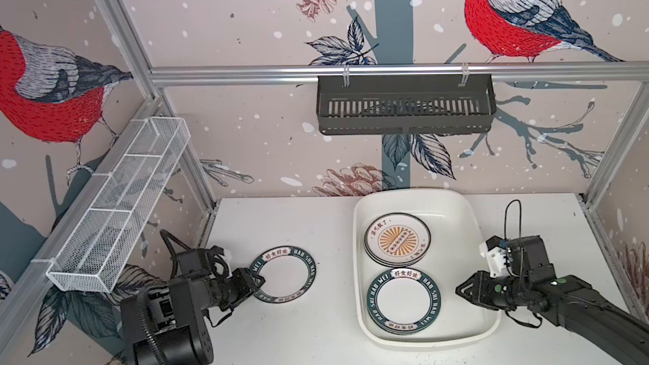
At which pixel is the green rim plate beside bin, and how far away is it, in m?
(405, 300), 0.988 m
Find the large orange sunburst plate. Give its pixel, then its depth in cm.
(394, 239), 110.8 cm
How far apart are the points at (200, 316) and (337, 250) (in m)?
0.55
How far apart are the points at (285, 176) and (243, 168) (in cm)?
12.4
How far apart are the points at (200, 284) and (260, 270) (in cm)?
33.8
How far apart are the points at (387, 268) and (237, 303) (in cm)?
37.7
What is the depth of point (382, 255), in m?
1.08
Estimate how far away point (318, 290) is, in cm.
104.4
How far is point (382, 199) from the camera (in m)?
1.10
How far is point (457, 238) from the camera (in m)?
1.14
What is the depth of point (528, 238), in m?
0.73
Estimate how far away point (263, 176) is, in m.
1.22
